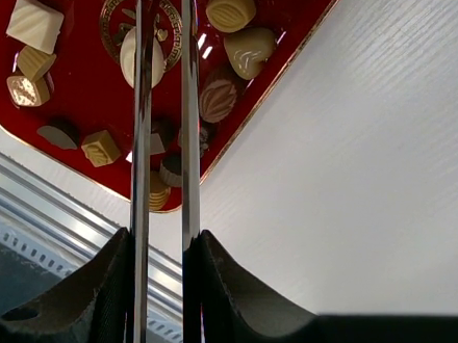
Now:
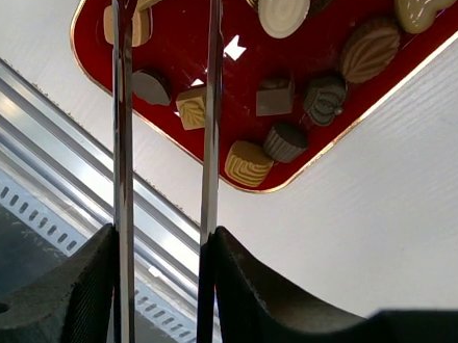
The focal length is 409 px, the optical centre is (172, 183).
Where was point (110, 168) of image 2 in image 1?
[55, 196]
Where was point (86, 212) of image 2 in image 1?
[45, 232]
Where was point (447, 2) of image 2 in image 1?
[264, 54]
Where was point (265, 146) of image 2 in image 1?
[160, 176]
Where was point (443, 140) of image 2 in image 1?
[307, 158]
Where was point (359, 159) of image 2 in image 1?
[244, 177]
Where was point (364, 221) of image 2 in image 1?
[265, 226]
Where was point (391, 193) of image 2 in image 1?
[279, 202]
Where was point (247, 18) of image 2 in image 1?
[118, 75]
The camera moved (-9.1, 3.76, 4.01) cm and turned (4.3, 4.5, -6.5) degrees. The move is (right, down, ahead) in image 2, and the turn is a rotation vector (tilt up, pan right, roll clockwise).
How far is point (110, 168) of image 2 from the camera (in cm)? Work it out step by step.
Same point in image 1: (55, 196)
Lens distortion: small
Without the rotation = (55, 196) rotated by (-4.3, -4.5, 6.5) degrees = (16, 212)
Parallax in x = 16 - 110 = -94 px
Pixels from centre = 16 - 172 = -156 px
Depth = (focal length * move right - pixels from centre * move ahead) / parallax = (409 * (-9.1) - (-156) * 4.01) / (-94) = (-3721.9 - (-625.56)) / (-94) = -3096.34 / (-94) = 32.9 cm
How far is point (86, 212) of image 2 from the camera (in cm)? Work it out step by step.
Same point in image 1: (45, 232)
Lens distortion: small
Without the rotation = (45, 232) rotated by (-4.3, -4.5, 6.5) degrees = (1, 248)
Parallax in x = 1 - 86 = -85 px
Pixels from centre = 1 - 172 = -171 px
Depth = (focal length * move right - pixels from centre * move ahead) / parallax = (409 * (-9.1) - (-171) * 4.01) / (-85) = (-3721.9 - (-685.71)) / (-85) = -3036.19 / (-85) = 35.7 cm
